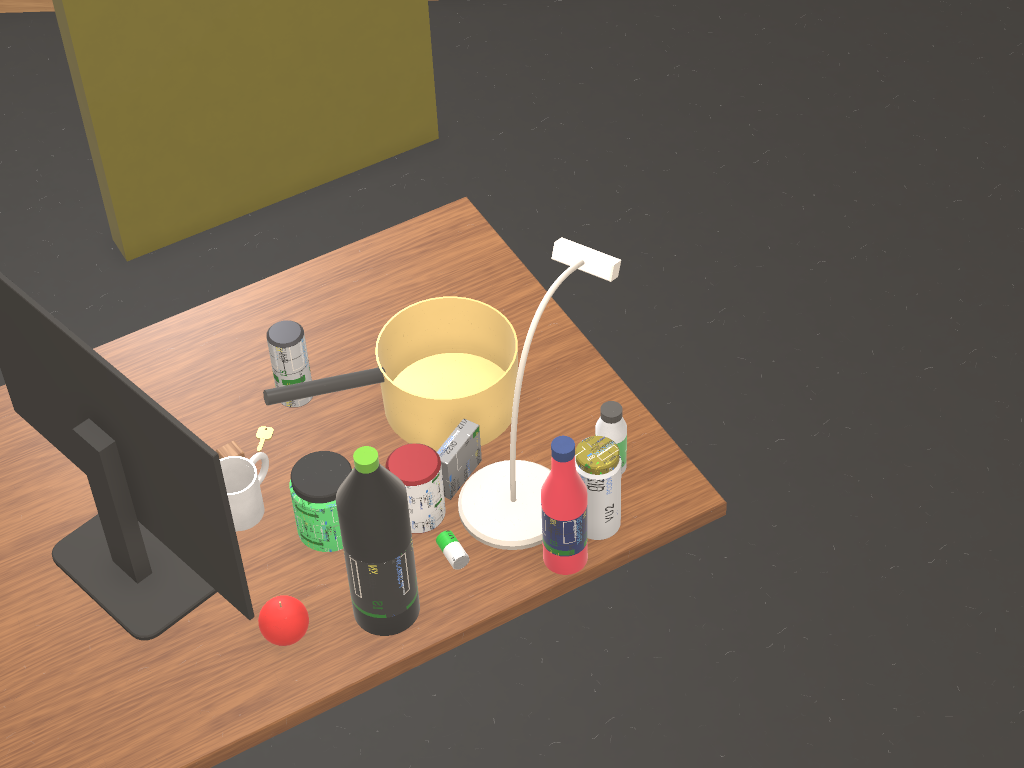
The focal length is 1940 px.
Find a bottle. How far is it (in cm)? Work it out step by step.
Pixel: (378, 546)
Edge pixels: (343, 545), (411, 536)
Apparent size = √((411 - 343)² + (545 - 536)²) = 69 px
Actual size ≈ 8.5 cm
Depth = focal length × actual size / apparent size = 1940 × 8.5 / 69 = 239.0 cm
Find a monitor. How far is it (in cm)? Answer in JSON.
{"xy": [124, 478], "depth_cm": 245.1}
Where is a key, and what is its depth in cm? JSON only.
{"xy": [264, 436], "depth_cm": 276.5}
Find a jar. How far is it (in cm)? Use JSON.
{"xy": [601, 484], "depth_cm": 253.0}
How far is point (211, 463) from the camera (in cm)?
219.1
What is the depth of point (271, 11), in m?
4.148
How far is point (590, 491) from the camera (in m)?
2.543
